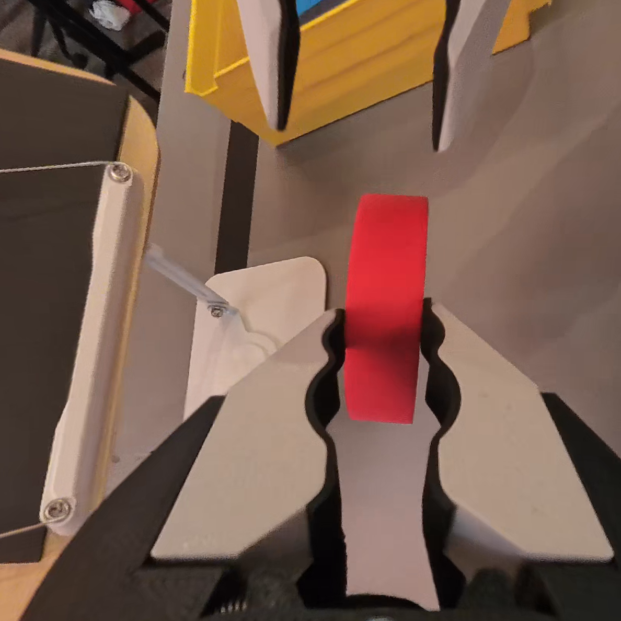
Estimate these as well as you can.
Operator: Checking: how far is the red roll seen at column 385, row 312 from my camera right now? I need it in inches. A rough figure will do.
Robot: 5 inches
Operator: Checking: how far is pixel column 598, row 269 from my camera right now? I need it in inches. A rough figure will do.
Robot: 10 inches
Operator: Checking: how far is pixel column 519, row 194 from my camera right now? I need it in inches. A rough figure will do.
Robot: 12 inches
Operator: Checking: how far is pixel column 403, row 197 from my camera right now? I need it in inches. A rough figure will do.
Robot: 6 inches
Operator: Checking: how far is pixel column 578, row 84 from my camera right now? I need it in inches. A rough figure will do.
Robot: 12 inches
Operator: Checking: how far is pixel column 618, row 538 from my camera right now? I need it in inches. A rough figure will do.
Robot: 2 inches
